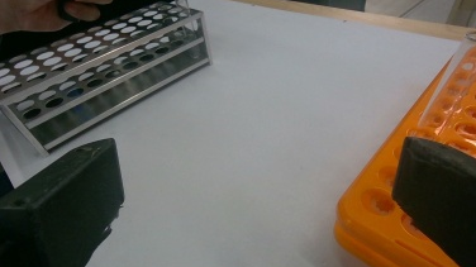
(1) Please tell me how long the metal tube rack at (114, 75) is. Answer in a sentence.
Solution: Judging from the image, the metal tube rack at (114, 75) is about 9.4 inches long.
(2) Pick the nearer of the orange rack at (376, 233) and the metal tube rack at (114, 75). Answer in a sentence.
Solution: Weighing the orange rack at (376, 233) against the metal tube rack at (114, 75) for camera distance, the nearer is the orange rack.
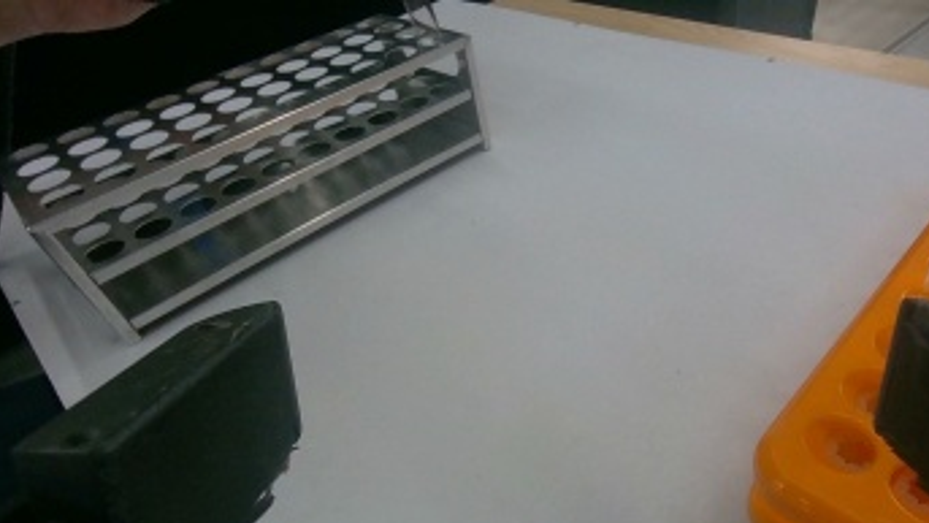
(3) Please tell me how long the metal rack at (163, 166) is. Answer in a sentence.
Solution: Judging from the image, the metal rack at (163, 166) is about 9.4 inches long.
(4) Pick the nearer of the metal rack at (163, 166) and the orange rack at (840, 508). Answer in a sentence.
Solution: Weighing the metal rack at (163, 166) against the orange rack at (840, 508) for camera distance, the nearer is the orange rack.
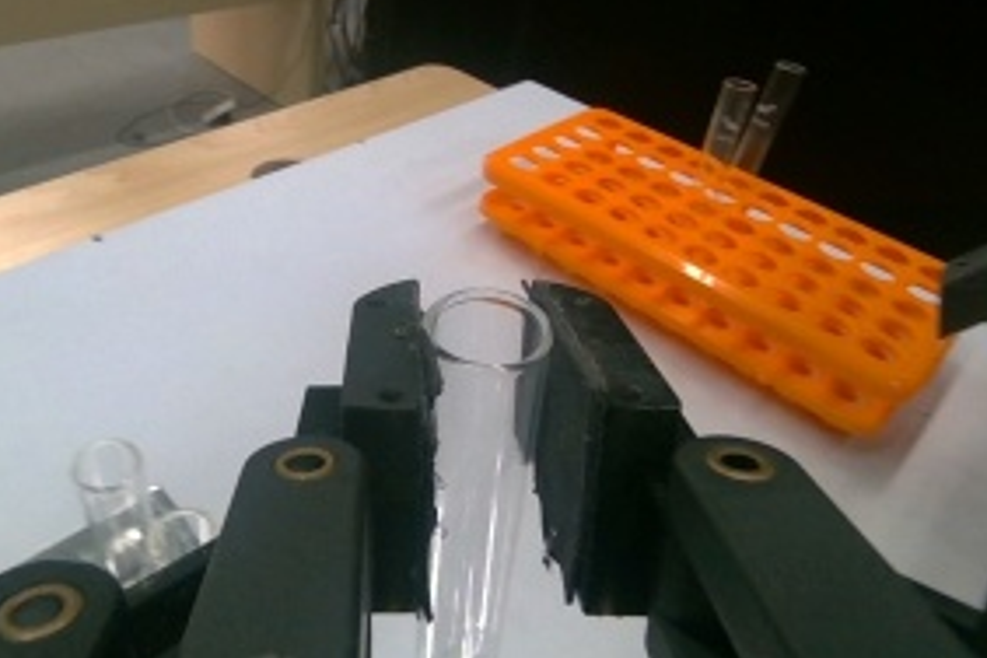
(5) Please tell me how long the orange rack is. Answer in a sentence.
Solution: Judging from the image, the orange rack is about 9.3 inches long.
